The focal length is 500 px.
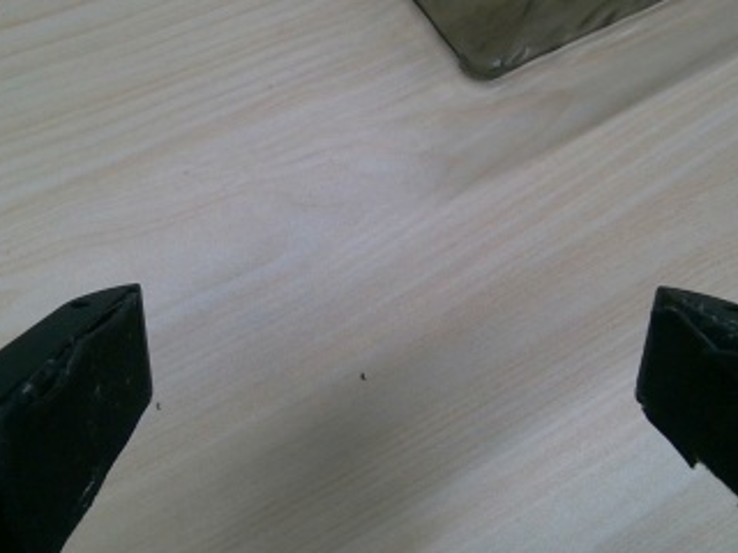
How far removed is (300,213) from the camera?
0.172m

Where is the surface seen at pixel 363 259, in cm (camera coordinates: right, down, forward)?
(-0.2, -0.6, 16.8)

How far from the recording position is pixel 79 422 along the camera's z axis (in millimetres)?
69

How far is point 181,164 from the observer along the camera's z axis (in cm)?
17.5

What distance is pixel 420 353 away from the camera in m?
0.159

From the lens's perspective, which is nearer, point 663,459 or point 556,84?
point 663,459

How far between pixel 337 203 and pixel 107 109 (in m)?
0.094

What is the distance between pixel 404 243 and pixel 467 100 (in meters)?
0.065

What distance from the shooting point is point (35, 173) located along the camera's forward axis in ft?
0.555

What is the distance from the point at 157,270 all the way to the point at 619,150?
0.561ft

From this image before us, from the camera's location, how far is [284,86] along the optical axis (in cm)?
18.9

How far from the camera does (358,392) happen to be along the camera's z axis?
6.04 inches

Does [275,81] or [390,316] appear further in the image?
[275,81]

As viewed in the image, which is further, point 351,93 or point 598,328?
point 351,93

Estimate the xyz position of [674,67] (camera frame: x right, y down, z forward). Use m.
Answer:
(0.122, -0.084, 0.204)

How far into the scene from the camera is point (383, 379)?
0.510 feet

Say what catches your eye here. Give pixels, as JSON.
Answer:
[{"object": "clear brownish tray", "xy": [517, 35]}]

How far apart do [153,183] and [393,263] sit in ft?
0.290
